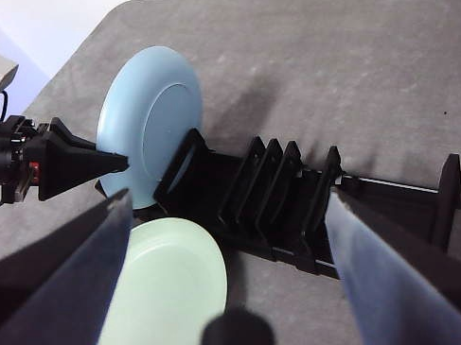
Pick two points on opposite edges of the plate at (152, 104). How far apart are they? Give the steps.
True size ≈ 18.1 cm
Edge pixels: (104, 190), (184, 58)
Size in pixels = √((184 − 104)² + (190 − 58)²) = 154 px
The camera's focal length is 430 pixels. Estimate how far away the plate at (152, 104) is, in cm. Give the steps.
Depth = focal length × true size / size in pixels = 430 × 18.1 / 154 = 50.5 cm
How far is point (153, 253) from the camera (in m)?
0.533
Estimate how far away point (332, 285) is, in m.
0.429
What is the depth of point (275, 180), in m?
0.435
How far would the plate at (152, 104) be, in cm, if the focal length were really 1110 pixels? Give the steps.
Depth = focal length × true size / size in pixels = 1110 × 18.1 / 154 = 130.5 cm
